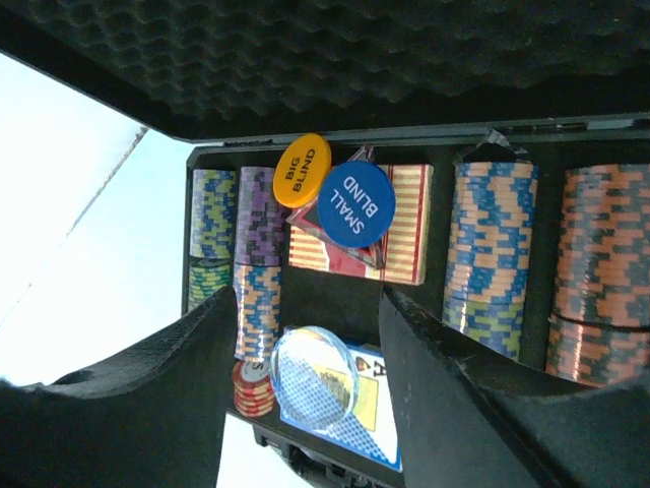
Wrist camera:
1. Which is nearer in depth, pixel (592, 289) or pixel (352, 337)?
pixel (592, 289)
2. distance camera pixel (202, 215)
about 32.6 centimeters
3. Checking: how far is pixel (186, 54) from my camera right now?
about 25.4 centimeters
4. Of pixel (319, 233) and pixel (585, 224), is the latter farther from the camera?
no
